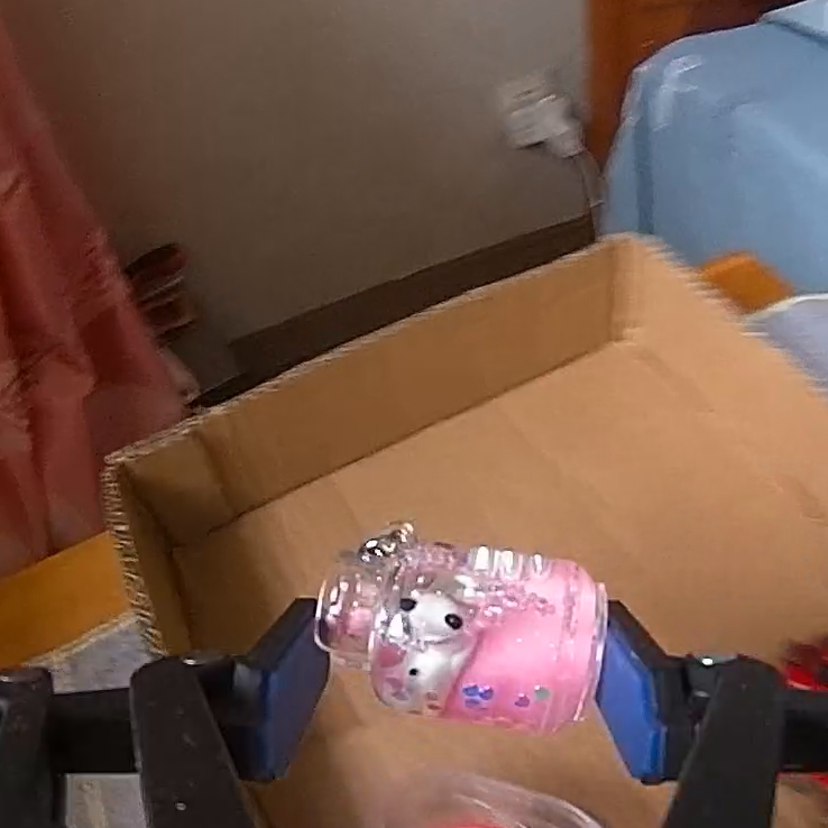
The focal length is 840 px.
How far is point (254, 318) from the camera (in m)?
1.175
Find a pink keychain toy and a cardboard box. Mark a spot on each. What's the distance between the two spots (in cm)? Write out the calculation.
Pink keychain toy: at (491, 636), depth ~ 13.0 cm
Cardboard box: at (591, 408), depth ~ 38.5 cm
Gap across the image ~ 6.8 cm
Depth gap = 38.5 - 13.0 = 25.5 cm
Distance = sqrt(gap across the image**2 + depth gap**2) = sqrt(6.8**2 + 25.5**2) = 26.4 cm
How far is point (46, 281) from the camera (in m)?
0.661
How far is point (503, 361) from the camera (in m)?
0.381
